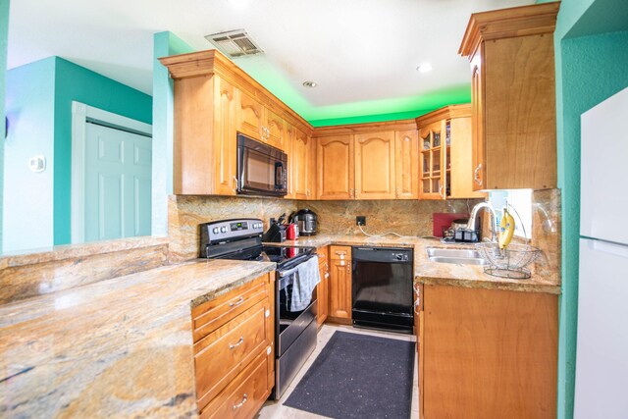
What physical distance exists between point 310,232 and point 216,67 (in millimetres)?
2061

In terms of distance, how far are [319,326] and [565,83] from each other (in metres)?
2.59

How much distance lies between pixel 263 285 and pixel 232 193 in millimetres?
655

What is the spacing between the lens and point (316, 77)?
2.49 m

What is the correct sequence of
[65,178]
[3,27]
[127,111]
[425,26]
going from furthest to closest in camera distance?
[127,111] > [65,178] > [425,26] > [3,27]

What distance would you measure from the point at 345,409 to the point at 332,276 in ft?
4.38

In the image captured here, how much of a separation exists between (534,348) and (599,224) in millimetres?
690

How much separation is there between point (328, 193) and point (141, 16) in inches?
90.7

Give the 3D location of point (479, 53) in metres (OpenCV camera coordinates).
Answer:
(0.87, -0.82, 1.50)

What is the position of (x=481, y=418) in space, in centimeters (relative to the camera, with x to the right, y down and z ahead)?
(81, 101, 139)

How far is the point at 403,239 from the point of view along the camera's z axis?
3.10 m

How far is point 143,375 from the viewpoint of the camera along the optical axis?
1.62 feet

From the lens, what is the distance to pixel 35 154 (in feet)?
7.06

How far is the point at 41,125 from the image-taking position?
7.00 feet

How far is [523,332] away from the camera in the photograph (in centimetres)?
135

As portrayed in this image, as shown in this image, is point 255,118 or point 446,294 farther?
point 255,118

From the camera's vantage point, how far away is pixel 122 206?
2600 millimetres

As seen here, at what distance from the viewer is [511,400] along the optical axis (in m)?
1.35

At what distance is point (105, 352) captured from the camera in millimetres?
647

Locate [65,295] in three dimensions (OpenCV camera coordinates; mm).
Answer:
(-1040, 361, 1194)

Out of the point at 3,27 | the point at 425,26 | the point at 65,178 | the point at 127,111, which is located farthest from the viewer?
the point at 127,111

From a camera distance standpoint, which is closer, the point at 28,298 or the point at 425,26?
the point at 28,298

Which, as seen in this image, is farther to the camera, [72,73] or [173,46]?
[72,73]
